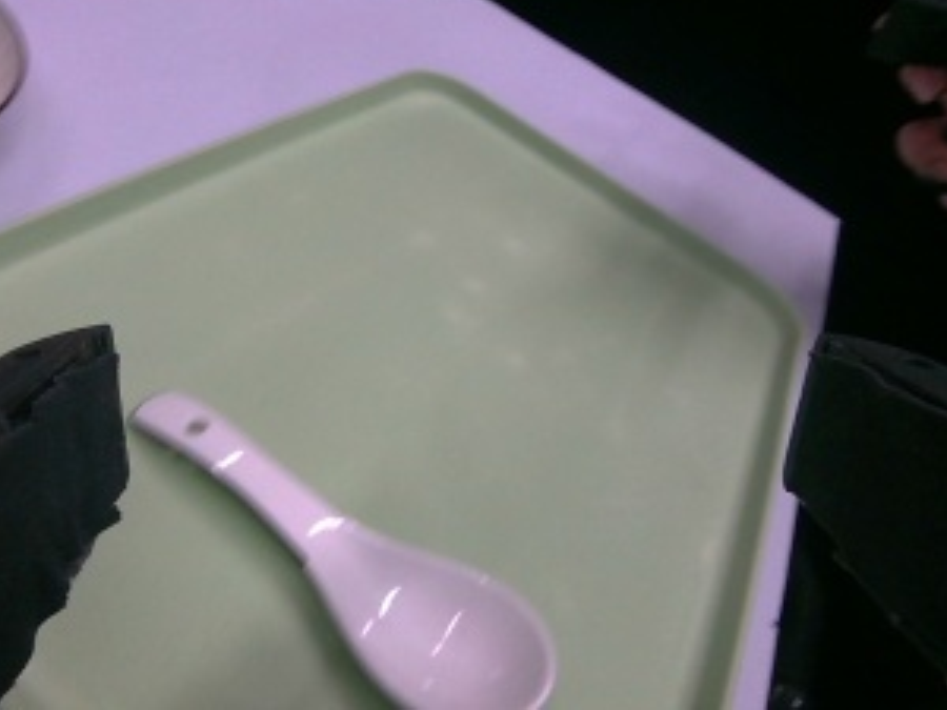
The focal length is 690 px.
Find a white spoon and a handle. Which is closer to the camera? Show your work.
White spoon: pixel (449, 639), depth ≈ 18.0 cm
Handle: pixel (175, 418), depth ≈ 20.2 cm
Comparison: 18.0 < 20.2
Closer to the camera: white spoon
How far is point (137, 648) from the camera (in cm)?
16.4
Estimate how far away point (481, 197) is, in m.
0.36
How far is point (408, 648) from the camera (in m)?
0.17
